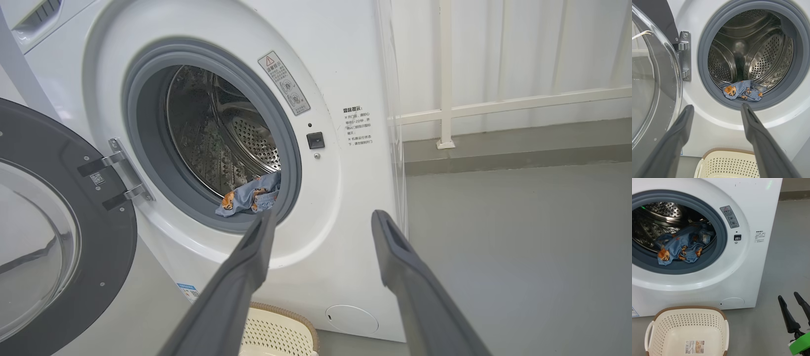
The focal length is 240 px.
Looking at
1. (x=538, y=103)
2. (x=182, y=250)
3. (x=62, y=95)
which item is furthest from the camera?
(x=538, y=103)

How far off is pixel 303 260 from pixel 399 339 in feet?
0.777

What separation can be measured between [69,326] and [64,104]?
38.0cm

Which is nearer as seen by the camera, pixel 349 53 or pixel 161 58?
pixel 349 53

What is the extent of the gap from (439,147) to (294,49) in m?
0.912

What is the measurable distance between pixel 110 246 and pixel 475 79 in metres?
1.194

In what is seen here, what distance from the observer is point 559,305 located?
0.454 meters

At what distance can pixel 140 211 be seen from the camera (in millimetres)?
484

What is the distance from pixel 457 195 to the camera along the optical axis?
33.62 inches

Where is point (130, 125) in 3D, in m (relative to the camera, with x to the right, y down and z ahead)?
(-0.307, -0.087, 0.392)

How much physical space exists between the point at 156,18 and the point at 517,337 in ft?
2.503

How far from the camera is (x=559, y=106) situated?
919 mm

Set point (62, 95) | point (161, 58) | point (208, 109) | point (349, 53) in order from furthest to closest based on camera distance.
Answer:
point (208, 109) > point (62, 95) > point (161, 58) > point (349, 53)

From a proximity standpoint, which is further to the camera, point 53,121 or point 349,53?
point 53,121

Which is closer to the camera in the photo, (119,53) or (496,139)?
(119,53)

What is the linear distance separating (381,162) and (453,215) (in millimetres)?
626

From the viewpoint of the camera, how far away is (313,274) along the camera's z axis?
41.8 cm

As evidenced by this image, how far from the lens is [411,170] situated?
0.997 meters

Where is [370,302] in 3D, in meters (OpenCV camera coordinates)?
(0.094, 0.214, 0.411)

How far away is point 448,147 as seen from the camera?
3.241 feet

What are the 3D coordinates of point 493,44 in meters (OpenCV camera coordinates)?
(0.633, -0.474, 0.828)

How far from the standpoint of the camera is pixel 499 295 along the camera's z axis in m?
0.504

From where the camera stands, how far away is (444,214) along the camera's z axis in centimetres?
78.1
